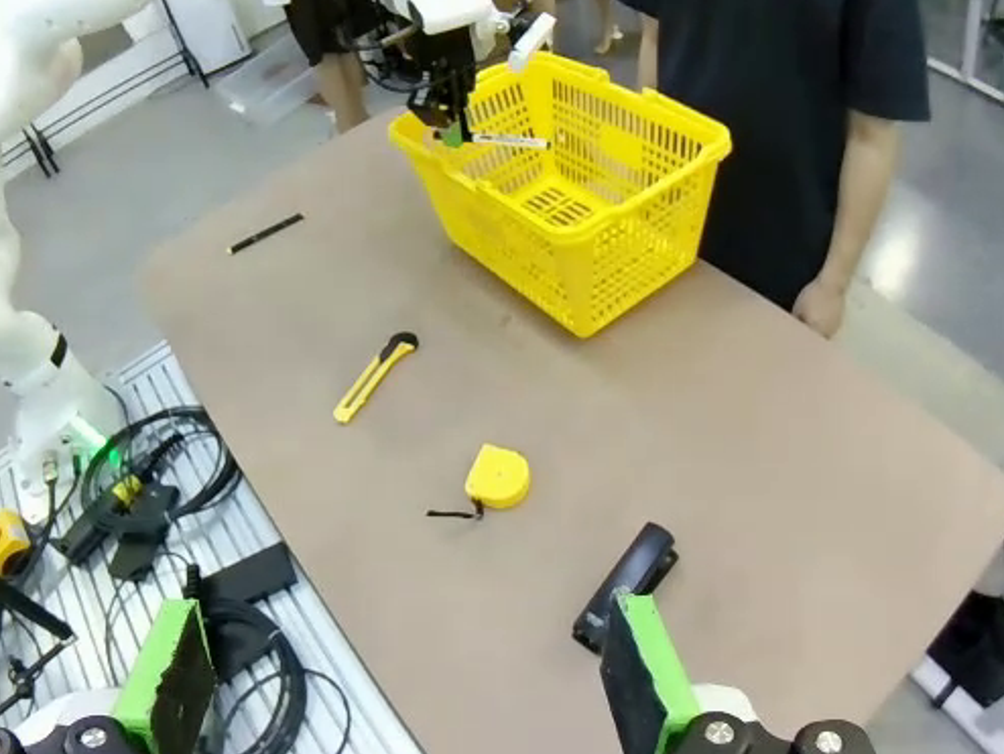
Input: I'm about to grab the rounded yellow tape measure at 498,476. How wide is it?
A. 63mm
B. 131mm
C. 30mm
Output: A.
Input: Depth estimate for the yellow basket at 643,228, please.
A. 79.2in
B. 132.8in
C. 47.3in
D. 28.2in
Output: D.
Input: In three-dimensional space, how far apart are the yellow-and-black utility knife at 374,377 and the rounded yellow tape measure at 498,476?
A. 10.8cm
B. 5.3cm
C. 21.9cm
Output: C.
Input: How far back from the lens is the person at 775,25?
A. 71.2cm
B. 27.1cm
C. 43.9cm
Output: A.
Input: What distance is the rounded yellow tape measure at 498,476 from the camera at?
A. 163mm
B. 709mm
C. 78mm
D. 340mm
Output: B.
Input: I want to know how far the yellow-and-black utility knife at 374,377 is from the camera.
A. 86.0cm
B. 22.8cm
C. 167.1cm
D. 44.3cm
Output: A.
